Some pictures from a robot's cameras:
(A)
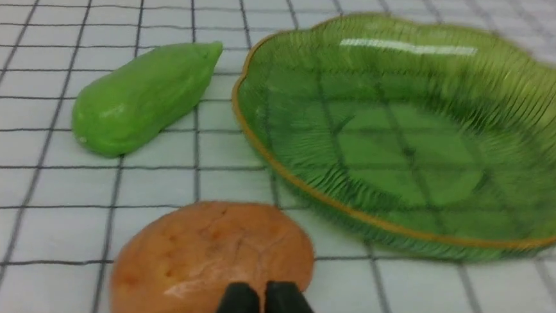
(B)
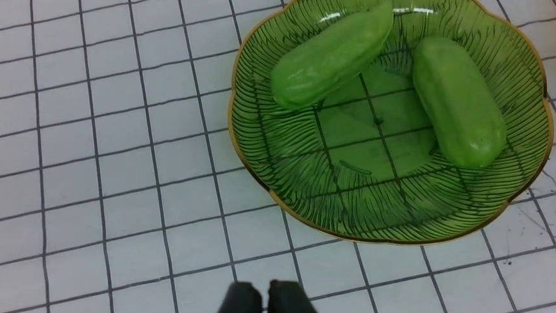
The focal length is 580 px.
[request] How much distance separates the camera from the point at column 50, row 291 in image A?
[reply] Around 10.8 inches
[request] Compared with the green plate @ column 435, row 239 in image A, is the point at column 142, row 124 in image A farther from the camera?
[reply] Yes
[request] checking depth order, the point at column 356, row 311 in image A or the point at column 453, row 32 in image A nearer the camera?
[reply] The point at column 356, row 311 in image A
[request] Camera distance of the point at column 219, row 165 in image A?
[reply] Around 14.5 inches
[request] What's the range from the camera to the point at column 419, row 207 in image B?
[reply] Around 17.9 inches
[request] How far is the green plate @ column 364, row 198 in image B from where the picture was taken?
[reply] Around 18.1 inches
